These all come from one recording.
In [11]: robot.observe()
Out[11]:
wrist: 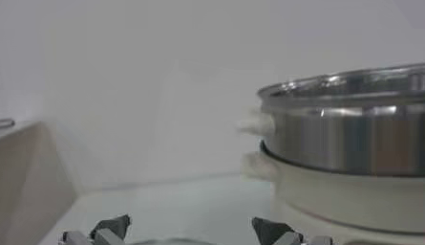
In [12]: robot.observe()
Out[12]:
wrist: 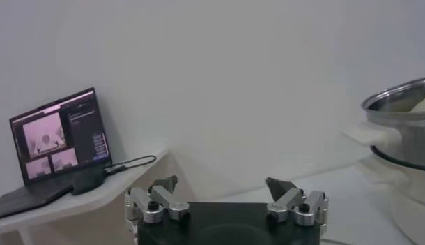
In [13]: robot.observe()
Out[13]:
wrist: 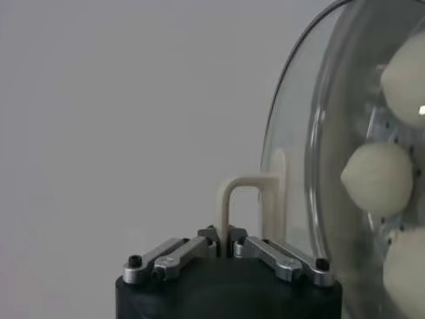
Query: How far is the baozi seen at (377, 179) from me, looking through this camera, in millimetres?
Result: 265
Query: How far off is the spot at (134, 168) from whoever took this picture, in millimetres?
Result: 553
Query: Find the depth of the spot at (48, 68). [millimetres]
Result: 552
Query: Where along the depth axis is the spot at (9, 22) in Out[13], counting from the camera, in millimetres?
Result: 555
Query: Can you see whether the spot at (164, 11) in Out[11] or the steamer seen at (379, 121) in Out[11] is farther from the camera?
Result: spot at (164, 11) in Out[11]
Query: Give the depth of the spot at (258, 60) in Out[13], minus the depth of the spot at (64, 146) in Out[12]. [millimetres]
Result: -261
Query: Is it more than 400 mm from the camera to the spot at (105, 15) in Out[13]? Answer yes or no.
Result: Yes.
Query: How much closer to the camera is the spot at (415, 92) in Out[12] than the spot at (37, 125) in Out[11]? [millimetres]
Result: 333
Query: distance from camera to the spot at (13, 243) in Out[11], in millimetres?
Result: 781
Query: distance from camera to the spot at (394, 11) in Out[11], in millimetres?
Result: 741
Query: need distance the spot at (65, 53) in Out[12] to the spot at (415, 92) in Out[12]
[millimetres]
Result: 974
